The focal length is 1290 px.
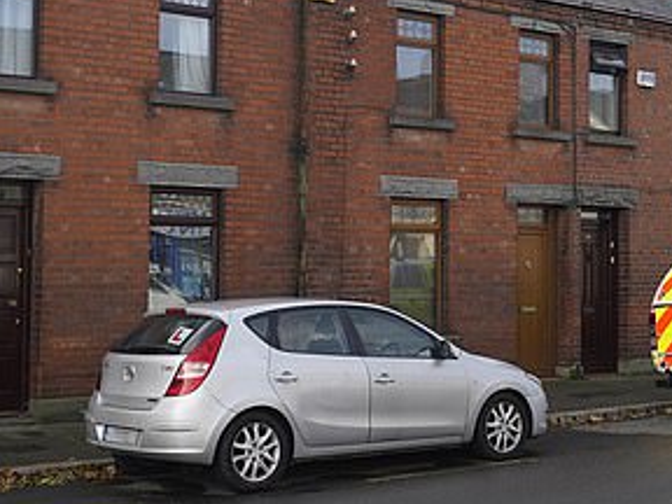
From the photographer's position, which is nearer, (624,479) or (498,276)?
(624,479)

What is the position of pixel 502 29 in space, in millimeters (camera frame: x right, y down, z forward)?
(2446, -3269, 18752)

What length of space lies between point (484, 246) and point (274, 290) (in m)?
3.57

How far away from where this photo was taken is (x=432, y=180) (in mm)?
17801

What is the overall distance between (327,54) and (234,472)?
25.3 feet

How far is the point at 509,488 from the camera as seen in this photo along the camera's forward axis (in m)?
10.3

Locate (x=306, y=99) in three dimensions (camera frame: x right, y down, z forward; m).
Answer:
(-0.37, -1.97, 16.62)

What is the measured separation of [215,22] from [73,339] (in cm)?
428

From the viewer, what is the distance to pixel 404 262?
17.7 meters

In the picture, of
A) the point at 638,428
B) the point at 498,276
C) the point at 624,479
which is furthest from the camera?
the point at 498,276

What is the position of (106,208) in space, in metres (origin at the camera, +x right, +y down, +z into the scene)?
(-2.63, -0.50, 15.05)

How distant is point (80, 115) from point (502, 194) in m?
6.56

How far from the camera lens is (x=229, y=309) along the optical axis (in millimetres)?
10817

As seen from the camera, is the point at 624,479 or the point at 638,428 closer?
the point at 624,479

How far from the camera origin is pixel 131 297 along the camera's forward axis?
15.2m

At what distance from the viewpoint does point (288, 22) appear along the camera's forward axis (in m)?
16.6

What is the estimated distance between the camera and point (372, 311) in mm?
11540

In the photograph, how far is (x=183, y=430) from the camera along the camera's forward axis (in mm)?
10191

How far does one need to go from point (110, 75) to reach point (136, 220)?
1.71m

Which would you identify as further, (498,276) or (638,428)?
(498,276)

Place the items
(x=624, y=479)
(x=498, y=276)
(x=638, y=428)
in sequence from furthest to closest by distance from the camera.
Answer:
(x=498, y=276) > (x=638, y=428) > (x=624, y=479)

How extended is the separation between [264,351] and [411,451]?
2.14m

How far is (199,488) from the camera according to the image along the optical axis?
10.8m
